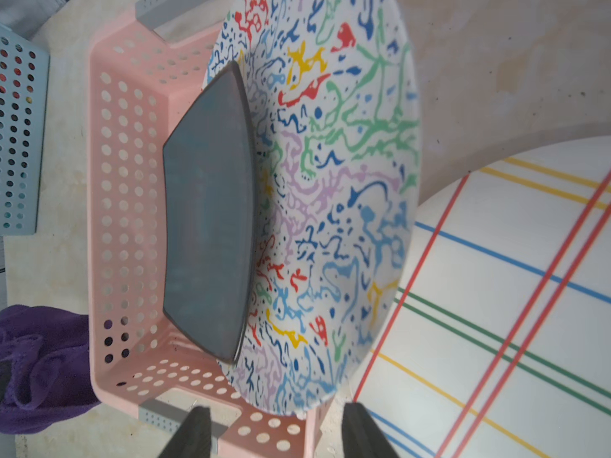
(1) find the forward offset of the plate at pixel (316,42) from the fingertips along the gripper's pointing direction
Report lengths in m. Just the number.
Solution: 0.083
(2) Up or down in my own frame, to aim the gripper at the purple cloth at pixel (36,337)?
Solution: down
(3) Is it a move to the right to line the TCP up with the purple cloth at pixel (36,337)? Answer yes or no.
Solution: no
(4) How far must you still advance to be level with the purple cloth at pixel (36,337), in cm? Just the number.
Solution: 11.5
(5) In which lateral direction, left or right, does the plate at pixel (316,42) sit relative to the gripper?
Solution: right
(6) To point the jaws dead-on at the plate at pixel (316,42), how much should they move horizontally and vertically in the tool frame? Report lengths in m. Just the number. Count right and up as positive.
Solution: 0.018, 0.108
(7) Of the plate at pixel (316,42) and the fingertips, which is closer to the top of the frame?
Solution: the plate at pixel (316,42)
